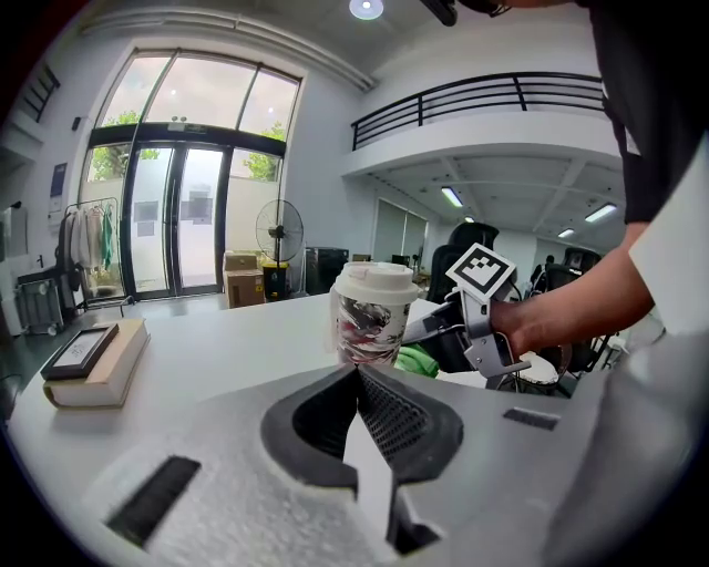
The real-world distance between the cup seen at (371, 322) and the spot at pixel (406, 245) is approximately 5.62 m.
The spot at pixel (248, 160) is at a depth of 2.20 m.
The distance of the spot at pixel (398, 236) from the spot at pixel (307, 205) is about 3.09 m.
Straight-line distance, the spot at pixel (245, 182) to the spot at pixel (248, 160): 0.41 m.
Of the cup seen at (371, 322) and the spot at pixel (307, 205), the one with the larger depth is the spot at pixel (307, 205).
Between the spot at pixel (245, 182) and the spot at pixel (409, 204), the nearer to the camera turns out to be the spot at pixel (245, 182).
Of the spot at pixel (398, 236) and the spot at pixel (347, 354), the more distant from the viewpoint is the spot at pixel (398, 236).
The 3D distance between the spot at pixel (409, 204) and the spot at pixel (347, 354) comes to 5.66 m.
